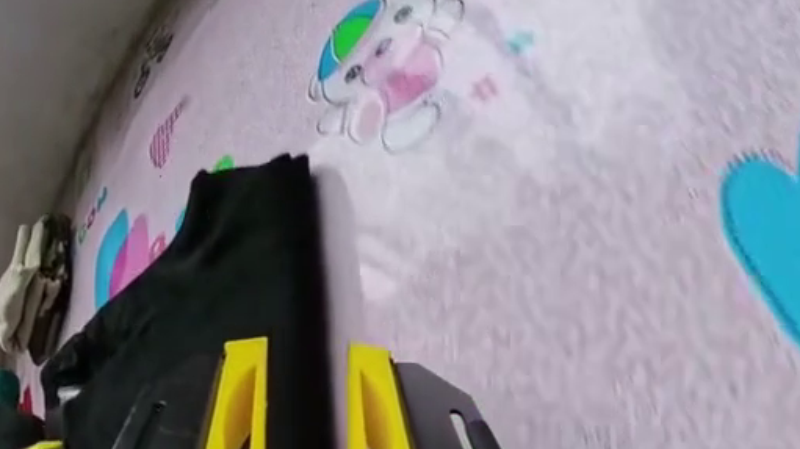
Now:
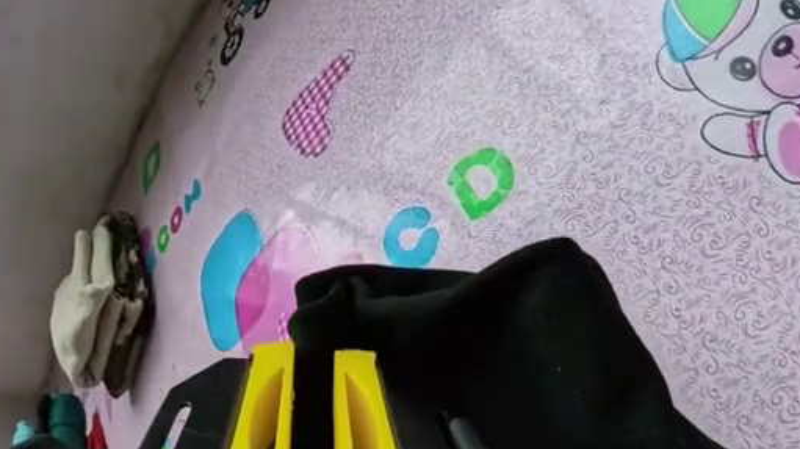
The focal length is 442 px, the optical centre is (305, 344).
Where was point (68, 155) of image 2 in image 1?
[24, 163]
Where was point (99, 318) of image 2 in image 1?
[26, 293]
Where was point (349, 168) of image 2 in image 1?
[172, 177]
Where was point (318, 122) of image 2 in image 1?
[165, 146]
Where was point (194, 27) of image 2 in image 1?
[127, 66]
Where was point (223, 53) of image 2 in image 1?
[136, 89]
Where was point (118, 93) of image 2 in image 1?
[66, 114]
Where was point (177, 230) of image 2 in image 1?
[90, 226]
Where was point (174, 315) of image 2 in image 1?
[81, 293]
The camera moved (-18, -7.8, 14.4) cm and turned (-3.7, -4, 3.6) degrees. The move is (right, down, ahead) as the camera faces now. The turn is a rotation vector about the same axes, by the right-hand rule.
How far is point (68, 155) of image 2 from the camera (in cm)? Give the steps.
Match in image 1: (24, 163)
Lens distortion: too large to triangulate
Depth: about 85.4 cm
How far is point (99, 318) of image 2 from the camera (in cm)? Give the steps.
Match in image 1: (26, 293)
Lens distortion: too large to triangulate
Depth: about 67.7 cm
